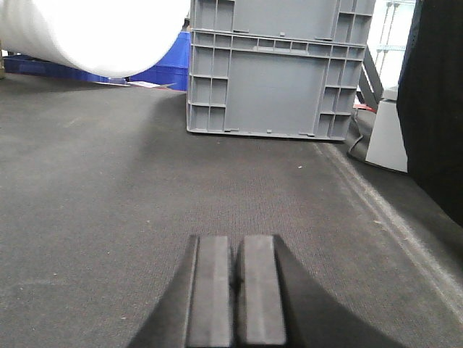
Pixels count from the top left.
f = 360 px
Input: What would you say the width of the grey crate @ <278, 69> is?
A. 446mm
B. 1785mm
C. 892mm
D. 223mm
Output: D
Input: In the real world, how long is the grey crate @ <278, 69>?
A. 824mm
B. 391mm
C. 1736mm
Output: B
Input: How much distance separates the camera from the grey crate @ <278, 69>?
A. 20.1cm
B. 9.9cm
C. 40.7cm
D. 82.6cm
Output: D
